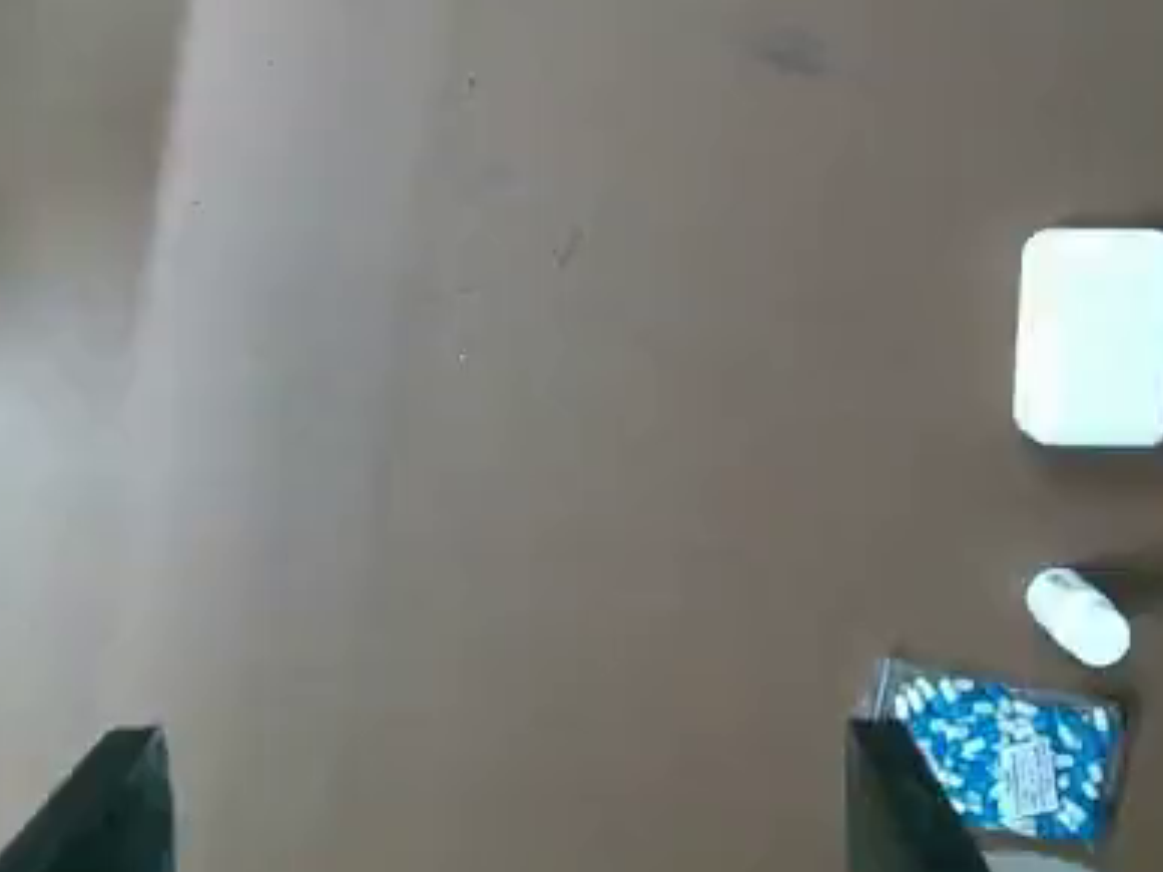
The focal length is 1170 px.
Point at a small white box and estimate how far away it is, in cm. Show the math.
Location: (1101, 290)
Edge pixels: (1097, 445), (1105, 229)
Size in the image = √((1105 − 1097)² + (445 − 229)²) = 216 px
Actual size ≈ 10.7 cm
Depth = focal length × actual size ÷ size in the image = 1170 × 10.7 ÷ 216 = 58.0 cm
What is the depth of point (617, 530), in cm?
61.8
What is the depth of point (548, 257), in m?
0.600
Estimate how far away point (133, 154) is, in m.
0.595
